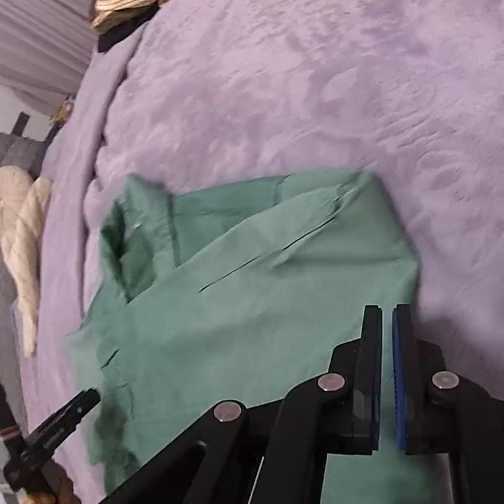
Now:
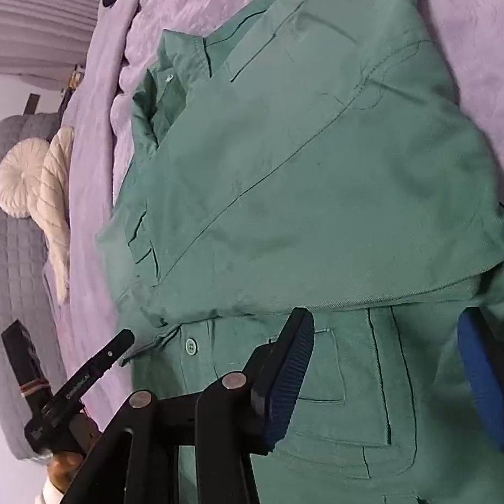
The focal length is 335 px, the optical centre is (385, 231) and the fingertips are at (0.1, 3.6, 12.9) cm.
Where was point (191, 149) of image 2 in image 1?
[160, 337]
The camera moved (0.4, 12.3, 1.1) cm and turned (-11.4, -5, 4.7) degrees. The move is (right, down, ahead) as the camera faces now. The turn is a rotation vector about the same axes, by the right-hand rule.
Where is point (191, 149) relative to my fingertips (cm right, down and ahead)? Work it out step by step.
Same point in image 1: (160, 337)
Lens distortion: too large to triangulate
Depth by eye ≈ 23.4 cm
Right of the camera ≈ -15.8 cm
Down from the camera ≈ -6.7 cm
From the fingertips = (right, down, depth) - fingertips = (-15.8, -6.7, 23.4) - (0.1, 3.6, 12.9) = (-15.9, -10.3, 10.5) cm
Between the fingers? no
